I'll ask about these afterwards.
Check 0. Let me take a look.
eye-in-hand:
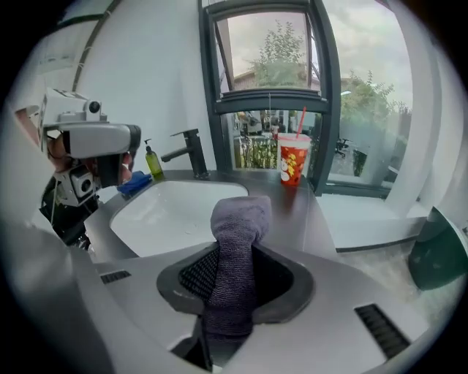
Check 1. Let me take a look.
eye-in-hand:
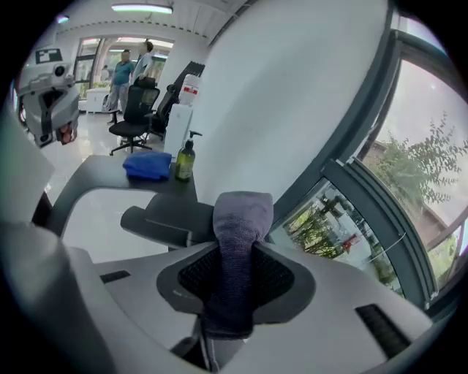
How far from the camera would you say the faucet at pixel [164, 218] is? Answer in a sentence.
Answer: The faucet at pixel [164, 218] sits about 4.0 inches away.
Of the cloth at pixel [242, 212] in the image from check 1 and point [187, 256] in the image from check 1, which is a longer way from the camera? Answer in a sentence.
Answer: The more distant is the cloth at pixel [242, 212] in the image from check 1.
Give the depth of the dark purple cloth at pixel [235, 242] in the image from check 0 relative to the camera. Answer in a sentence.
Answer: It's 3.9 inches away.
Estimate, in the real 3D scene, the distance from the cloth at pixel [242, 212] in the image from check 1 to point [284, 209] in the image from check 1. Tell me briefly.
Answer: 19.0 inches
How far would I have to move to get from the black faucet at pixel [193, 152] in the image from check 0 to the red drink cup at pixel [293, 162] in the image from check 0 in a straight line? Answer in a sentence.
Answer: My estimate is 13.2 inches.
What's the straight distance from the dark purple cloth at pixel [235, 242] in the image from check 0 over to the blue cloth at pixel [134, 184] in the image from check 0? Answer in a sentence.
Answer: It's about 20.9 inches.
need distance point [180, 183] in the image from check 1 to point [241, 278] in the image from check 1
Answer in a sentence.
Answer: It's about 14.8 inches.
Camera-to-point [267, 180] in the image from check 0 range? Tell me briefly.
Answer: 14.0 inches.
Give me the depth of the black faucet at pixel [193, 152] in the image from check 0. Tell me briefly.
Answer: 14.9 inches, roughly.
